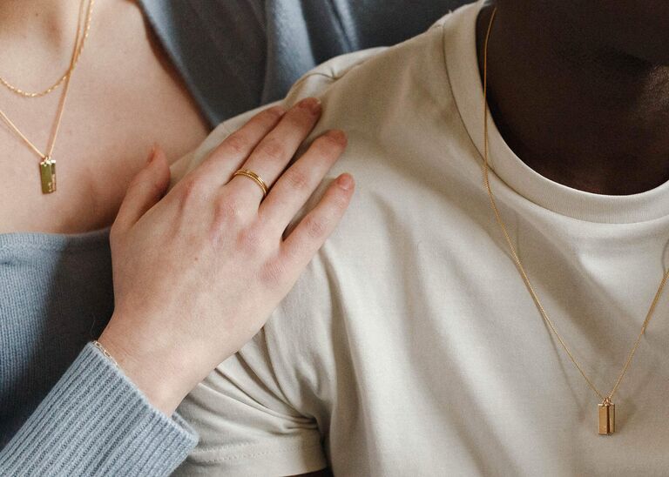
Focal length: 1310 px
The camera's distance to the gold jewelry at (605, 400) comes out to 71.4 centimetres.
